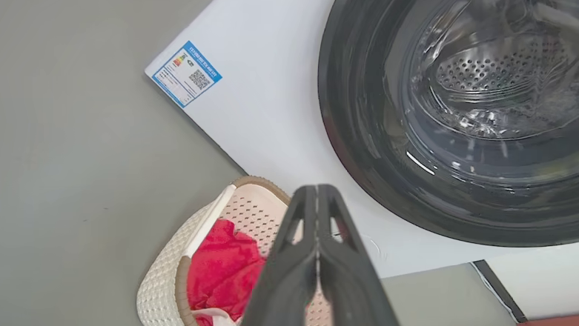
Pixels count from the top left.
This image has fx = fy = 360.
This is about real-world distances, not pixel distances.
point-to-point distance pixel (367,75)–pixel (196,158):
13.2 inches
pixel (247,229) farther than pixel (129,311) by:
5.1 inches
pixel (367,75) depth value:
17.9 inches
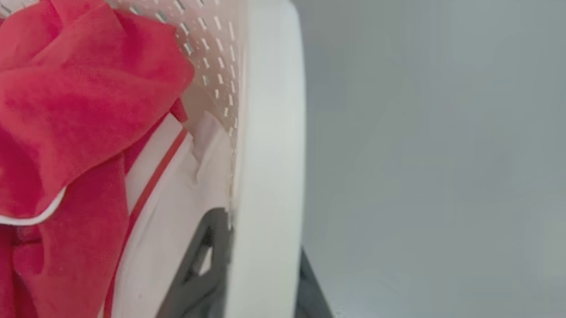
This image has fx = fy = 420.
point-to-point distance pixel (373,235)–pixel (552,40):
5.5 inches
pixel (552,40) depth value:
9.2 inches
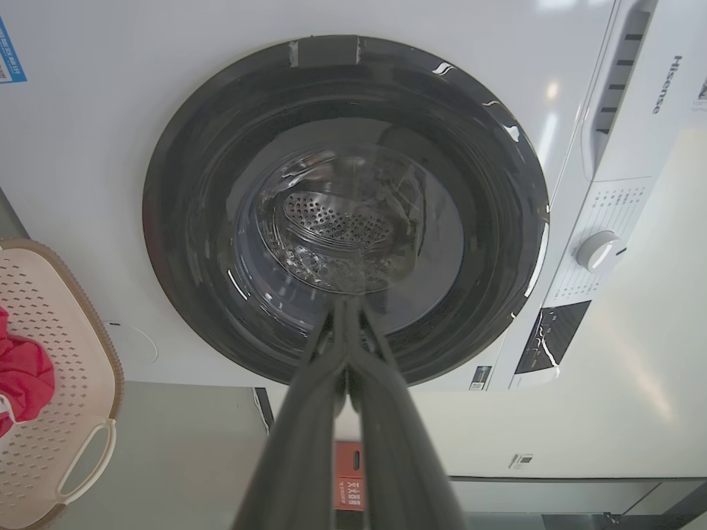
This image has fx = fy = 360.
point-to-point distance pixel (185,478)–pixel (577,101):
45.8 inches
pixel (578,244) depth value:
19.0 inches
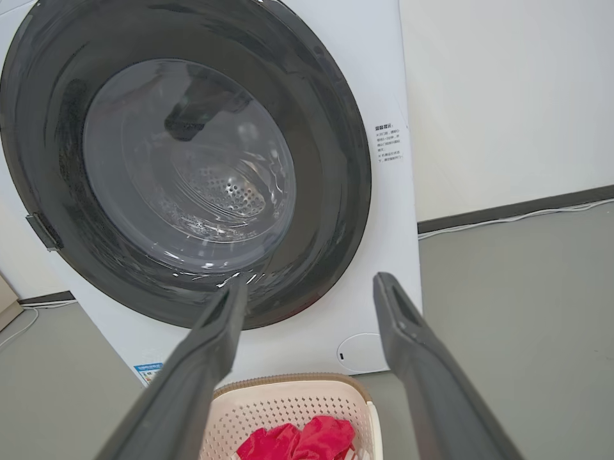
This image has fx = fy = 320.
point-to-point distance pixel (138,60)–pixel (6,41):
7.4 inches
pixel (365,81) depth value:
14.9 inches
